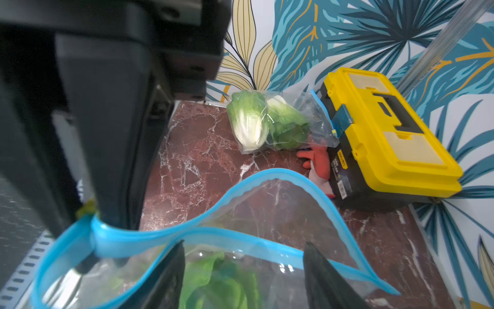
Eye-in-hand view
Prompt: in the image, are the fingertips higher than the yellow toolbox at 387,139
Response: no

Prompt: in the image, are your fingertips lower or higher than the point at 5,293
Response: higher

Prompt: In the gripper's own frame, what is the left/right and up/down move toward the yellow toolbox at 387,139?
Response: 28.7 centimetres to the right, 4.6 centimetres down

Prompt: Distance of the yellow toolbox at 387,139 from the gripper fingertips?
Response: 39.0 centimetres

